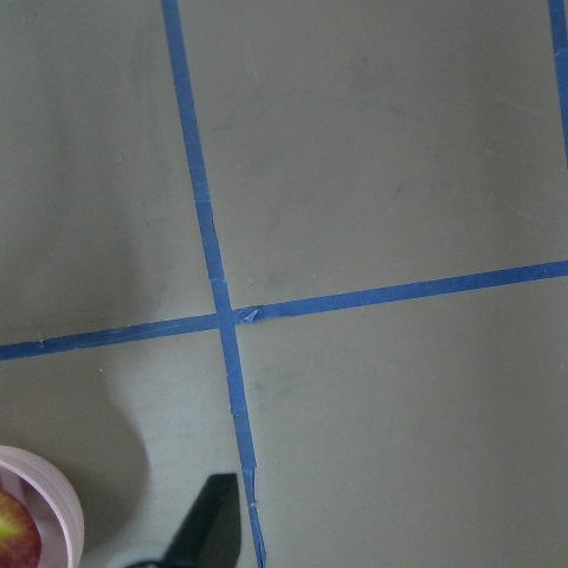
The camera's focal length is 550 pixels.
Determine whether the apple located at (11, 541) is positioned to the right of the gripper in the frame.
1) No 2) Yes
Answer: 1
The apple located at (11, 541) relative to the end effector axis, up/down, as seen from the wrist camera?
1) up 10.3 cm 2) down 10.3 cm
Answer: 2
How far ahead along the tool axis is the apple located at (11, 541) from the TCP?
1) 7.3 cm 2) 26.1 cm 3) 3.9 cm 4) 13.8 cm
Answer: 4
